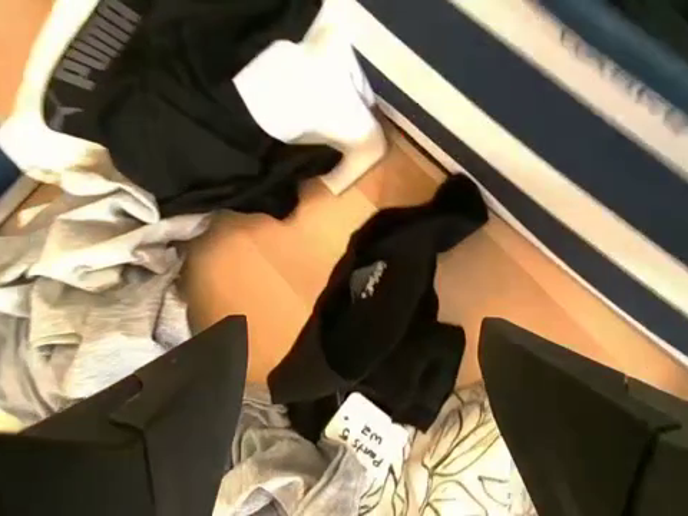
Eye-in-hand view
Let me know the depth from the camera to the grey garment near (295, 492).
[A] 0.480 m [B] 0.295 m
B
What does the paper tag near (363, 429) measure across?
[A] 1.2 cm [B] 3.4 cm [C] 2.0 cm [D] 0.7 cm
B
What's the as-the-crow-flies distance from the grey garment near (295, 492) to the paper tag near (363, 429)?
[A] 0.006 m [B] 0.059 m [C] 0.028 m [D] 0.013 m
B
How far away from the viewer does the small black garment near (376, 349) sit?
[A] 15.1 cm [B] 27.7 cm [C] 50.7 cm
B
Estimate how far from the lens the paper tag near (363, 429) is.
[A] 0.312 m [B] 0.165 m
A
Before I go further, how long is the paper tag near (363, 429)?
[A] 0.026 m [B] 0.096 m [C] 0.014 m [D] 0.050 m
D
